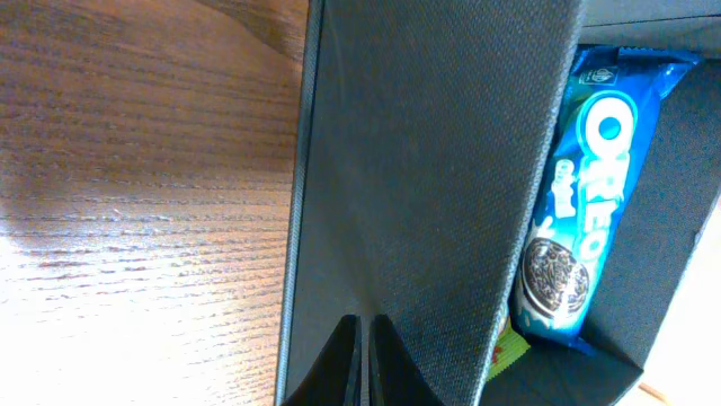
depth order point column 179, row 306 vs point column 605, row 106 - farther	point column 605, row 106
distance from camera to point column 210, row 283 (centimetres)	11.8
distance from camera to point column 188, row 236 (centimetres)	11.0
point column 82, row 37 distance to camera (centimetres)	8.2
